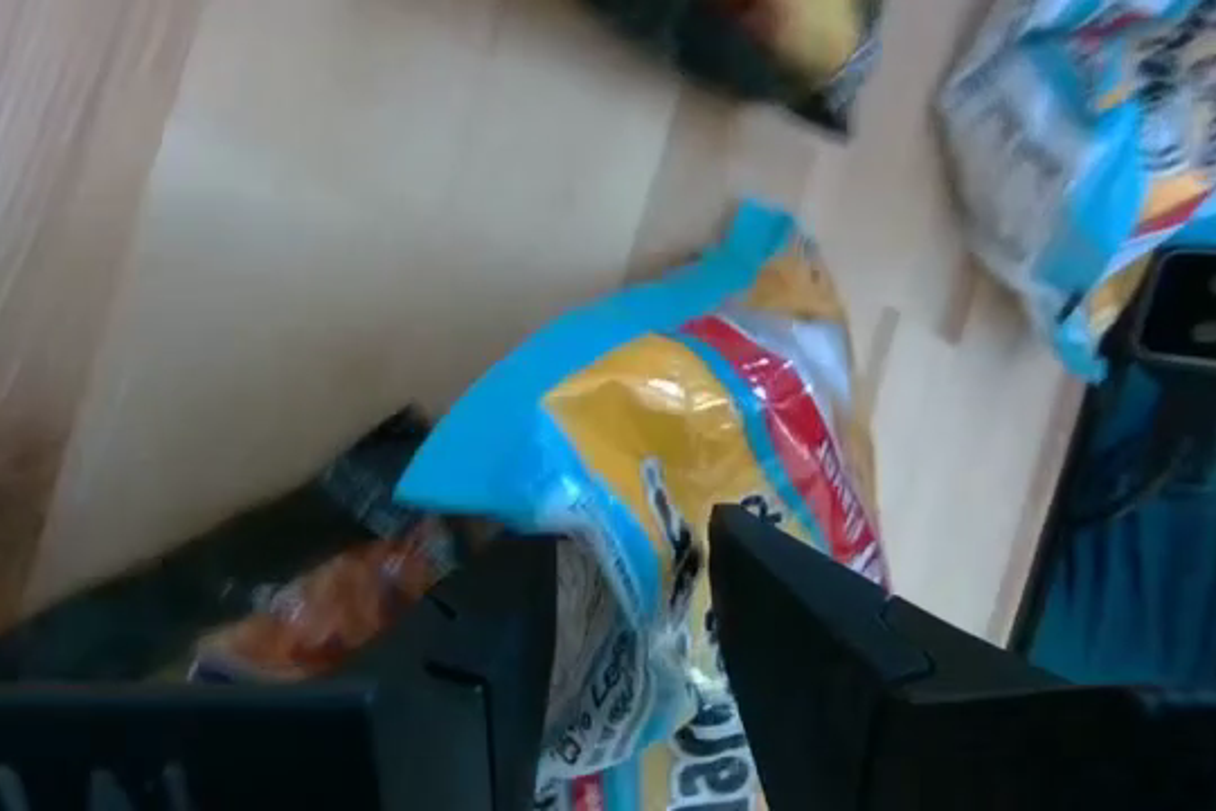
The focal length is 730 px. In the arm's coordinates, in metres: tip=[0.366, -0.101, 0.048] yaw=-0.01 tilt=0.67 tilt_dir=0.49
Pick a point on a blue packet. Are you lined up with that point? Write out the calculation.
Blue packet: pixel (705, 429)
Going straight down, the gripper lands at: (632, 540)
Offset right in the picture ≈ 0.010 m
Offset up in the picture ≈ 0.016 m
Picture right, in the arm's axes = (cos(yaw), sin(yaw)) = (cos(-0.01), sin(-0.01)) = (1.000, -0.010)
Picture up, in the arm's axes = (-sin(yaw), cos(yaw)) = (0.010, 1.000)
Move = offset right × picture right + offset up × picture up = 0.010 × (1.000, -0.010) + 0.016 × (0.010, 1.000) = (0.010, 0.016) m
Target = tip + move = (0.366, -0.101) + (0.010, 0.016) = (0.376, -0.085) m
Length of the move = √(0.010² + 0.016²) = 0.019 m
Lined up (within 0.02 m)? 0.019 < 0.02, so yes
